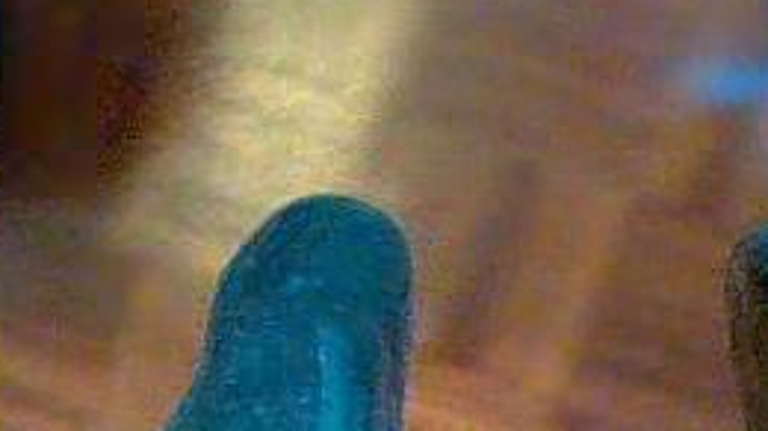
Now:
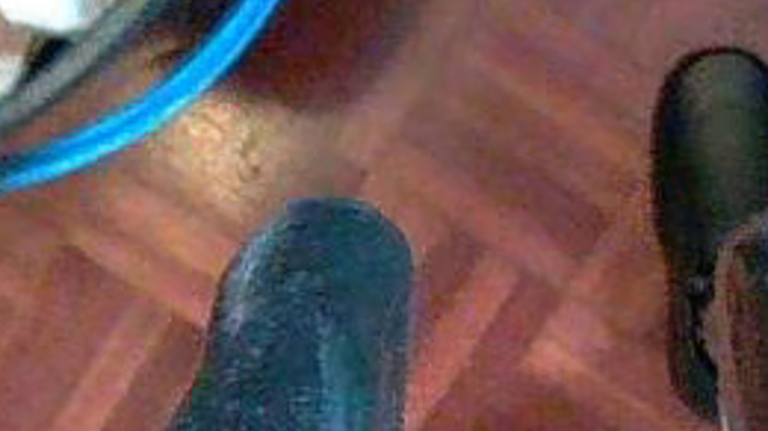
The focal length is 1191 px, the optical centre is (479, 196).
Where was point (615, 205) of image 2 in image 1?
hidden
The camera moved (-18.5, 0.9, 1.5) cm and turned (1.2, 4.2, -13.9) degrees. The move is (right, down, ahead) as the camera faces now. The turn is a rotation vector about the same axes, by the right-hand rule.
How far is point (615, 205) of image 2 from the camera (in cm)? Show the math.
Match in image 1: hidden, so can't triangulate
Depth by eye ~ 64.3 cm
